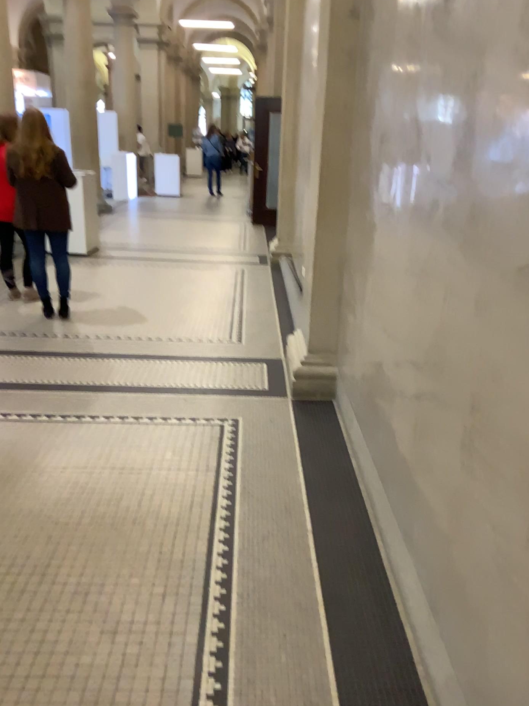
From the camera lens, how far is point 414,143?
204 cm

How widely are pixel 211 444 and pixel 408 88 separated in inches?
76.5

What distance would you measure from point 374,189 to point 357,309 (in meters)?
0.56

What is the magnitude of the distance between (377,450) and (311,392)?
135 centimetres

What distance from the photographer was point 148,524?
2.52m

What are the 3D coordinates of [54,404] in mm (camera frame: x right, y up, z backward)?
(-1243, -302, -3615)

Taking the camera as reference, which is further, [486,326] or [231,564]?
[231,564]

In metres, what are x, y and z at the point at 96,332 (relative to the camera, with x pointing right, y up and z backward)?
(-1.33, 0.16, -4.86)

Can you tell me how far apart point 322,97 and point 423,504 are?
7.78ft

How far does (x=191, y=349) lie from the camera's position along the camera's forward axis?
4528 millimetres

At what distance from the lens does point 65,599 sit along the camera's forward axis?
2.11m

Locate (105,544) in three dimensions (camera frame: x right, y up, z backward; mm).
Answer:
(-619, -745, -2382)

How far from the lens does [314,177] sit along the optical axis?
3.48 m

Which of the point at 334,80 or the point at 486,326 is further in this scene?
the point at 334,80

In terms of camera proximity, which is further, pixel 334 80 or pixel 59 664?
pixel 334 80

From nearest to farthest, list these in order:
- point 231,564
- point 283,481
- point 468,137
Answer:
point 468,137 < point 231,564 < point 283,481

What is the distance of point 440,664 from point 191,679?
0.72m

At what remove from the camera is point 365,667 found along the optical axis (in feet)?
6.16

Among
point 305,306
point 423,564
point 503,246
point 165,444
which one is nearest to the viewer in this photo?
point 503,246

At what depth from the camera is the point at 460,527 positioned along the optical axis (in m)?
1.54

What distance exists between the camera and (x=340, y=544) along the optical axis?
2.44 m

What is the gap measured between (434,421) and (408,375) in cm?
30

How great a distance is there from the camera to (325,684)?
5.93ft
